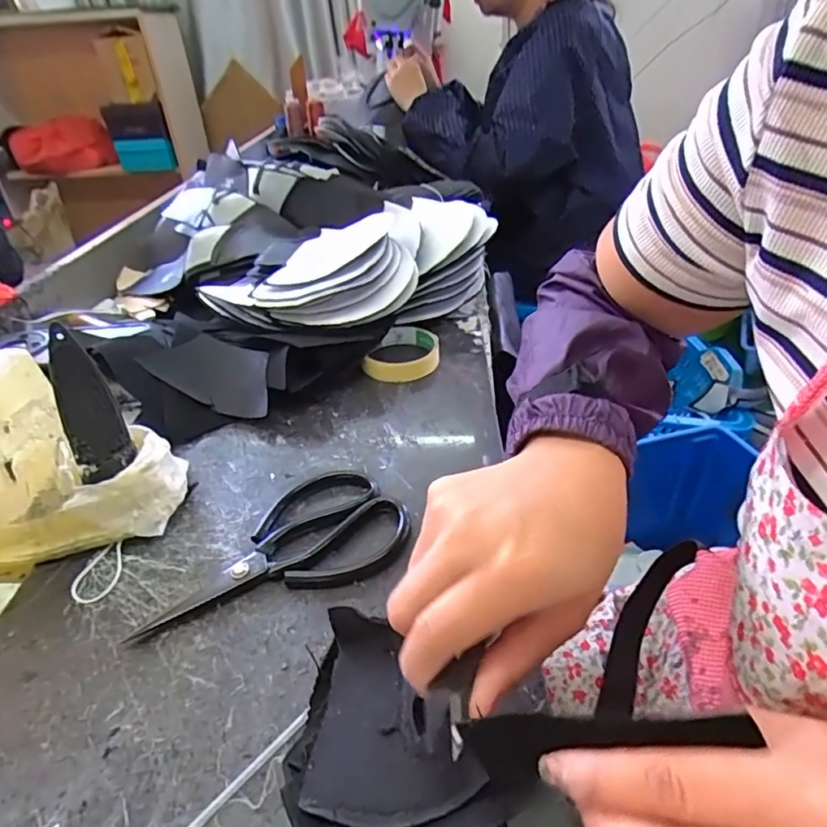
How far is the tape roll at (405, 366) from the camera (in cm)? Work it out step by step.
Edge pixels: (362, 360), (440, 359)
Actual size ≈ 8.3 cm
Size in the image = √((440 − 362)² + (360 − 359)²) = 78 px
Focal length ≈ 560 px
Depth = focal length × actual size ÷ size in the image = 560 × 8.3 ÷ 78 = 59.6 cm
